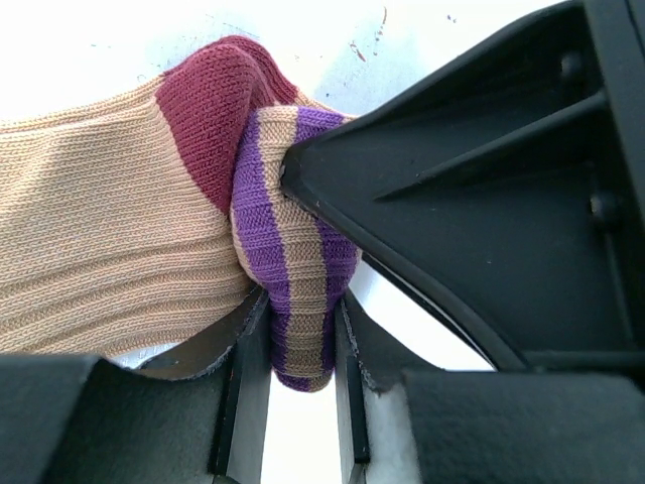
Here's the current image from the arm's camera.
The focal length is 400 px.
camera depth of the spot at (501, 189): 3.0 inches
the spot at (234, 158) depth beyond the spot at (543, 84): 1.4 inches
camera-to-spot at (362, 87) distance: 6.2 inches
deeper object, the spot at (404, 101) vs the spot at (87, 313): The spot at (87, 313)
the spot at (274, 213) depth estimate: 4.4 inches
